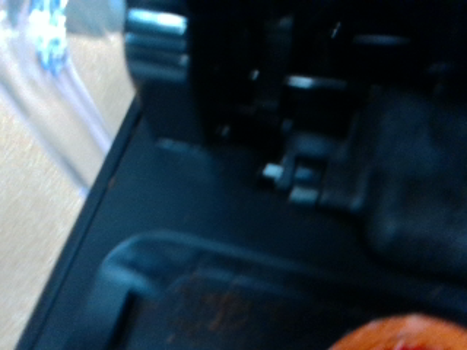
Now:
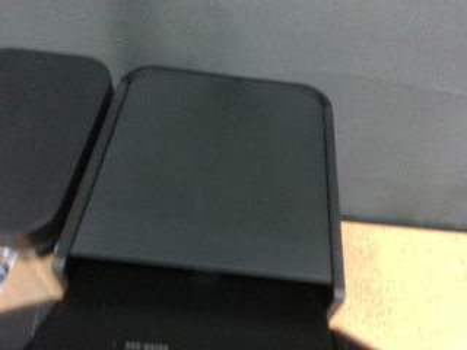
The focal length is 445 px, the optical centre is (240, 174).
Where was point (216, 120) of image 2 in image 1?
out of view
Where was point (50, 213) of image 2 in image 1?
out of view
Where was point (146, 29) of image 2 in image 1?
out of view
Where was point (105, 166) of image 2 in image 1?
out of view
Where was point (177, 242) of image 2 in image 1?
out of view
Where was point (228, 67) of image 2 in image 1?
out of view
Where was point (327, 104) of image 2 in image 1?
out of view
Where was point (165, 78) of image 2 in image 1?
out of view
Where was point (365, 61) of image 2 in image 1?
out of view
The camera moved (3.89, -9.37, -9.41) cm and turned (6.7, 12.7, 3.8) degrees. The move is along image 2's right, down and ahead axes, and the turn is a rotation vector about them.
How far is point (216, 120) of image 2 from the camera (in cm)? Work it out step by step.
Same point in image 1: out of view, so can't triangulate
Estimated depth: about 23.5 cm
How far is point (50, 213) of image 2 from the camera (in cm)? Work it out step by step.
Same point in image 1: out of view, so can't triangulate
Estimated depth: about 19.2 cm
